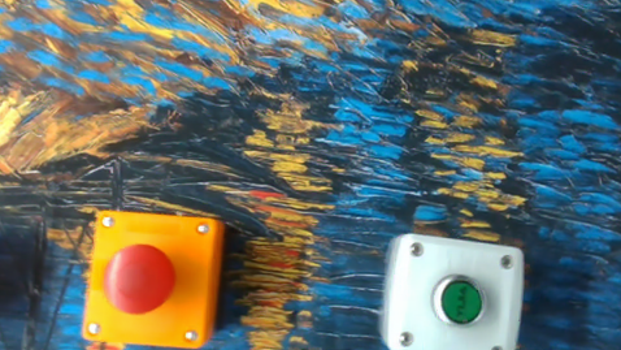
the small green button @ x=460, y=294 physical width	2 centimeters
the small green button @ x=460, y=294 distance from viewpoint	33 centimeters
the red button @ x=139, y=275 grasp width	4 centimeters
